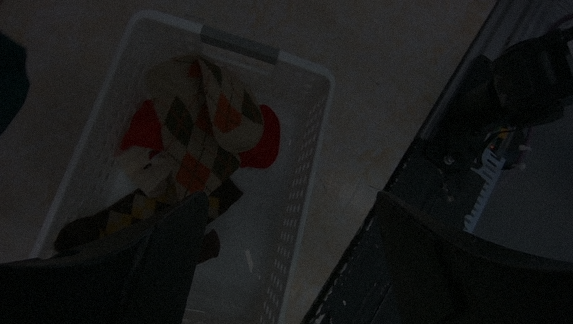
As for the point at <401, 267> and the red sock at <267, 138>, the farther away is the red sock at <267, 138>.
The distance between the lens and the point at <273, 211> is 13.7 inches.
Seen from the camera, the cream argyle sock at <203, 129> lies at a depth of 13.0 inches.
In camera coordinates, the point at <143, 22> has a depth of 11.0 inches.
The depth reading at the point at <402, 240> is 4.5 inches.
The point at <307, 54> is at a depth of 15.7 inches.
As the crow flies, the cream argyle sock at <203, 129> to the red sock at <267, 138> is 2.9 inches.
